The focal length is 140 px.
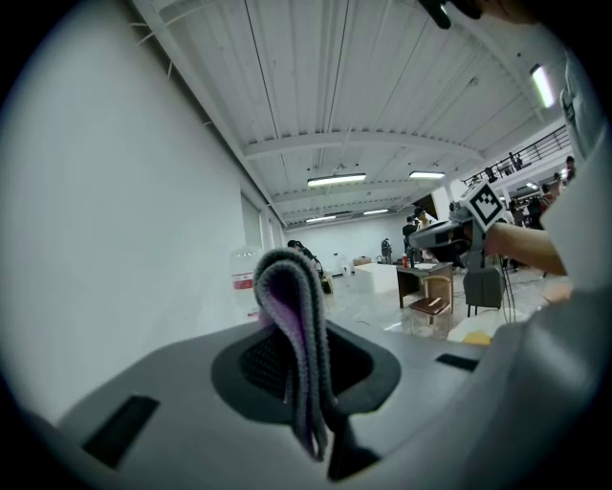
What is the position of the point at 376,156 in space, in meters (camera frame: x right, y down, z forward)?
(1.360, -1.682, 2.311)

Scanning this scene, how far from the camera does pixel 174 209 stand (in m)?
0.722

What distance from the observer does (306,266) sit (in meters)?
0.081

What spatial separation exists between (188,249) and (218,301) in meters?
0.491

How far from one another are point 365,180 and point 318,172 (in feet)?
4.555

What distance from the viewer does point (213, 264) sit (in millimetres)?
1082

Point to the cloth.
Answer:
(293,322)

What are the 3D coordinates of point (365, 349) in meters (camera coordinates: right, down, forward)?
(0.032, 0.055, 0.062)

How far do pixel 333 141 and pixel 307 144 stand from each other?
353 millimetres

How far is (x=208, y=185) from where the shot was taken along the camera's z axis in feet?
3.749

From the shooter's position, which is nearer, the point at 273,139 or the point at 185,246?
the point at 185,246

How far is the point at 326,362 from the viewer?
0.068 m

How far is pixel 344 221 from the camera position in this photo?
466.3 cm

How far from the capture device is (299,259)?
0.271 feet

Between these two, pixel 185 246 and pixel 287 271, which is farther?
pixel 185 246

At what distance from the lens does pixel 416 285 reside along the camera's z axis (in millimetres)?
2063

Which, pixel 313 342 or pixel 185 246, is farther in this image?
pixel 185 246

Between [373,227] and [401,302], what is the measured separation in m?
3.140
